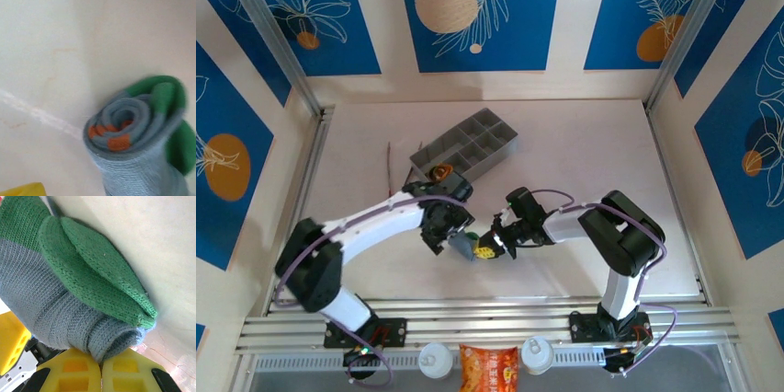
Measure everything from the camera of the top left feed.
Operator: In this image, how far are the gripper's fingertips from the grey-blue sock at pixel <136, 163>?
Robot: Around 0.02 m to the grey-blue sock at pixel <136, 163>.
